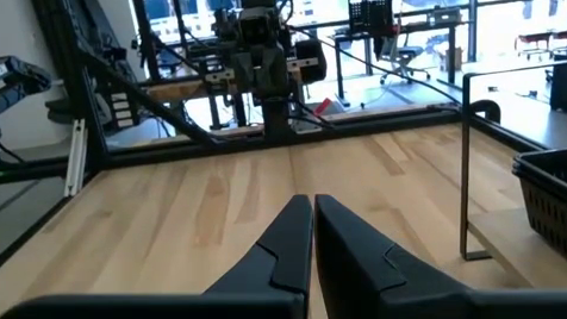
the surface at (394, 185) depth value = 22 in
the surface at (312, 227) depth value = 4 in
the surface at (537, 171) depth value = 11 in
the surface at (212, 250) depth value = 18 in
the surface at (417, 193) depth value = 21 in
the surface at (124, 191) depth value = 27 in
